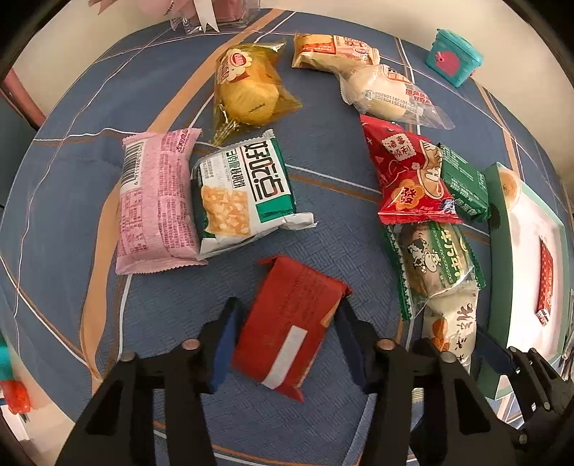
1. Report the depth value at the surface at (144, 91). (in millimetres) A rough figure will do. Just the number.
163
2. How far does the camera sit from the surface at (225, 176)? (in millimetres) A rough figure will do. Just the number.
116
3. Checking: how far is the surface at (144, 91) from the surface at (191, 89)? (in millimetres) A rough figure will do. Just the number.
69
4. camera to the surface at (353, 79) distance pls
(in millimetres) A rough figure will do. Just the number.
127
